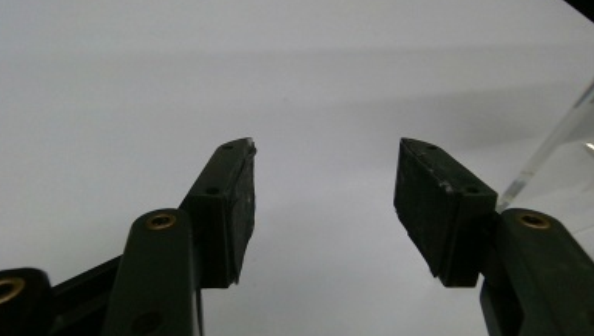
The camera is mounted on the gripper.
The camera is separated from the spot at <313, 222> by 20.4 cm.
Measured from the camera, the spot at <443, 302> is 19.1 cm away.
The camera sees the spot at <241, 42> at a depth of 29.1 cm.
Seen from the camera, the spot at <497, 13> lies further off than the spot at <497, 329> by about 38.8 cm.
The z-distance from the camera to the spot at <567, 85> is 37.8 cm.
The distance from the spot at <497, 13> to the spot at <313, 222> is 44.6 cm.
